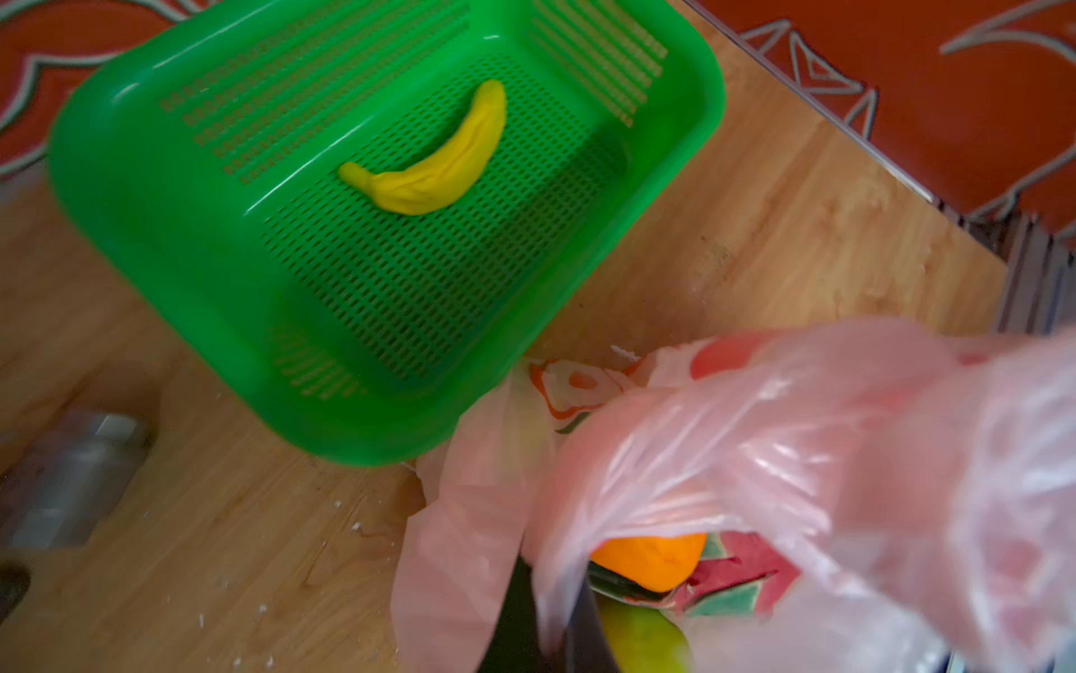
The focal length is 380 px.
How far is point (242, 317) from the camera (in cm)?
20.2
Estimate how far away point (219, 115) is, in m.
0.253
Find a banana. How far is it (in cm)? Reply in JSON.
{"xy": [420, 190], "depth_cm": 29.1}
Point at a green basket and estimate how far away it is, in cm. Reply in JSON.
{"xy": [360, 316], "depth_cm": 28.6}
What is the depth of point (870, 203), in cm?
41.1
